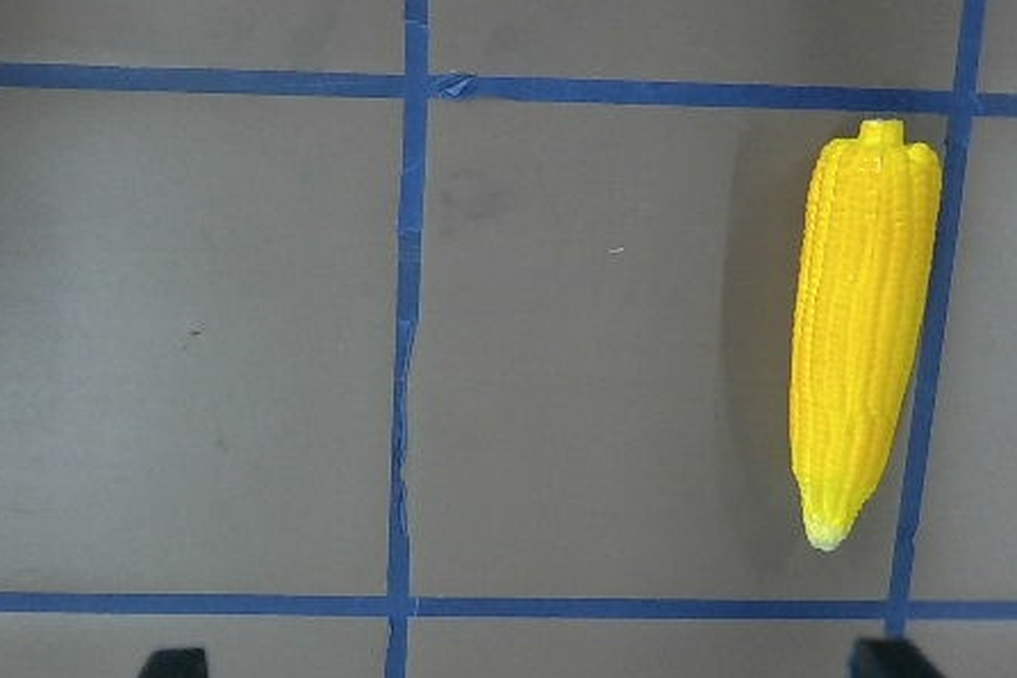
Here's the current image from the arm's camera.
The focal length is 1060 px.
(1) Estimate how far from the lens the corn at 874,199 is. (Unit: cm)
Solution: 41.5 cm from the camera.
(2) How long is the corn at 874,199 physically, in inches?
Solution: I make the corn at 874,199 about 7.4 in.
